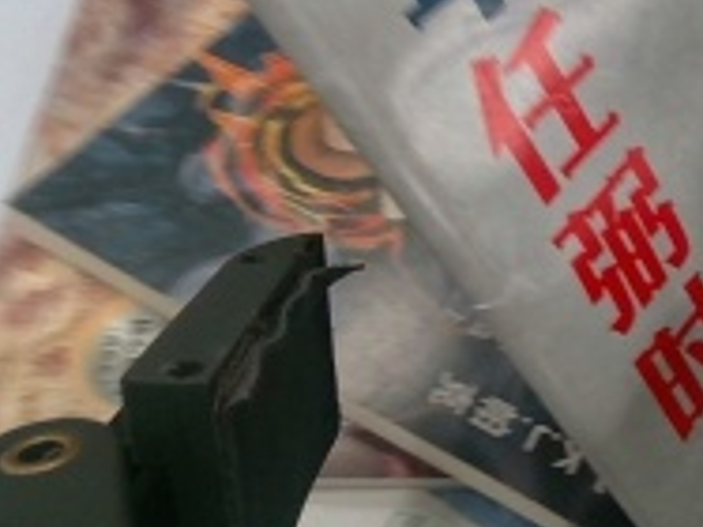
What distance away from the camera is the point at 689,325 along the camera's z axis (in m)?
0.100

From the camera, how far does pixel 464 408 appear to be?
0.158 m

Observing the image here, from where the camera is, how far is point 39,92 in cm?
25.1

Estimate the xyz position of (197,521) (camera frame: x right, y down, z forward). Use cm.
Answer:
(-1.3, 2.3, 7.6)

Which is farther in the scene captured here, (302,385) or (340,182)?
(340,182)

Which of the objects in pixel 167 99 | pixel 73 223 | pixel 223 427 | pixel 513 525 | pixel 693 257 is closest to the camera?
pixel 223 427

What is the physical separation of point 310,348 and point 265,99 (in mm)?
122

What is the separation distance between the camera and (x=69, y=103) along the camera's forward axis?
8.52 inches

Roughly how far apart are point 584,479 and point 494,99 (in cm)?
9.0

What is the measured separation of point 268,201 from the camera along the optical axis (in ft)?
0.615

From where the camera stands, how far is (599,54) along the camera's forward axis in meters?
0.093

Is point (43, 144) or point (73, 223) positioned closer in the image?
point (73, 223)

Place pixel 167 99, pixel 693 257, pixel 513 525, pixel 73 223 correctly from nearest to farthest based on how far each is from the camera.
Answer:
1. pixel 693 257
2. pixel 513 525
3. pixel 73 223
4. pixel 167 99

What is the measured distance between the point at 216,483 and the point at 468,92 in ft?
0.152

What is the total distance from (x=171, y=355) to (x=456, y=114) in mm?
37

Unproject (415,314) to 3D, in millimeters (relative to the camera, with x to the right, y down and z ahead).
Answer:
(14, 11, 171)

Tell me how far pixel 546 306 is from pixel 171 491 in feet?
0.143

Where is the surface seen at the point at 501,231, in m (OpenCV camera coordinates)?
(0.017, -0.004, 0.089)

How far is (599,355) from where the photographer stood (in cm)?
9.5

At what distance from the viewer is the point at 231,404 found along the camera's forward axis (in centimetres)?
7.6

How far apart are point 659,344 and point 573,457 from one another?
6.0 cm

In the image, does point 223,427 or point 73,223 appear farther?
point 73,223

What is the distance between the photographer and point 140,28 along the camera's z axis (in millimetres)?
233
